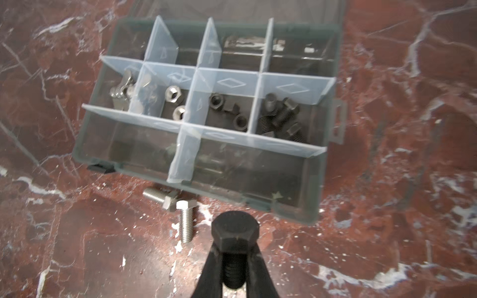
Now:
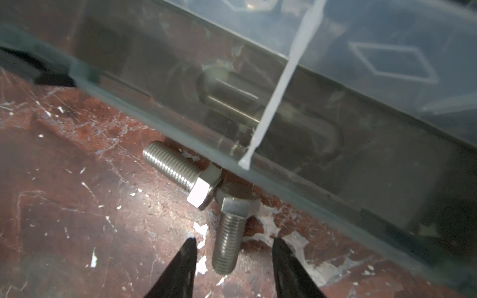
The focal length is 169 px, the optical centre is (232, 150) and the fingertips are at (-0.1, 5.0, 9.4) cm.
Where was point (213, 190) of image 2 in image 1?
[174, 201]
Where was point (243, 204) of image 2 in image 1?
[185, 201]
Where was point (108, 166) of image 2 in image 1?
[128, 206]
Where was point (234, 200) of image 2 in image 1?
[181, 201]
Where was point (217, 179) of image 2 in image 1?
[176, 195]
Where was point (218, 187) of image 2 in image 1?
[177, 198]
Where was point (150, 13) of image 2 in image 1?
[141, 131]
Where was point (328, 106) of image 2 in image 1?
[220, 151]
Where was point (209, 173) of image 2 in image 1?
[172, 193]
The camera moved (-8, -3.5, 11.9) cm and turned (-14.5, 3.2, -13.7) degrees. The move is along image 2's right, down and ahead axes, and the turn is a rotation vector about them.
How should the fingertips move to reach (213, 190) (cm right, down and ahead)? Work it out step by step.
Same point in image 1: (174, 201)
Lens distortion: small
Corrected for the turn = (174, 201) rotated by (14.5, -3.2, 13.7) degrees = (160, 142)
Parallax in x = 160 − 213 = -53 px
Pixels from centre = 160 − 232 = -72 px
Depth = (focal length × move right − pixels from centre × move ahead) ÷ parallax = (169 × (-8) − (-72) × 11.9) ÷ (-53) = (-1352 − (-856.8)) ÷ (-53) = -495.2 ÷ (-53) = 9.3 cm
Right of the camera = (x − centre x) × depth ÷ focal length = (213 − 232) × 9.3 ÷ 169 = -1.0 cm
Down from the camera = (y − centre y) × depth ÷ focal length = (190 − 150) × 9.3 ÷ 169 = 2.2 cm
From the fingertips = (right, down, depth) − fingertips = (-1.0, 2.2, 9.3) − (-0.1, 5.0, 9.4) = (-0.9, -2.8, -0.1) cm
Would the fingertips close on that exact spot? no
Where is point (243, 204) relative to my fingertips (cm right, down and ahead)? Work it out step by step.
Same point in image 1: (185, 201)
Lens distortion: small
Corrected for the turn = (185, 201) rotated by (14.5, -3.2, 13.7) degrees = (171, 144)
Parallax in x = 171 − 243 = -72 px
Pixels from centre = 171 − 232 = -61 px
Depth = (focal length × move right − pixels from centre × move ahead) ÷ parallax = (169 × (-8) − (-61) × 11.9) ÷ (-72) = (-1352 − (-725.9)) ÷ (-72) = -626.1 ÷ (-72) = 8.7 cm
Right of the camera ≈ 0.6 cm
Down from the camera ≈ 2.6 cm
From the fingertips = (right, down, depth) − fingertips = (0.6, 2.6, 8.7) − (-0.1, 5.0, 9.4) = (0.7, -2.4, -0.7) cm
Would the fingertips close on that exact spot? no
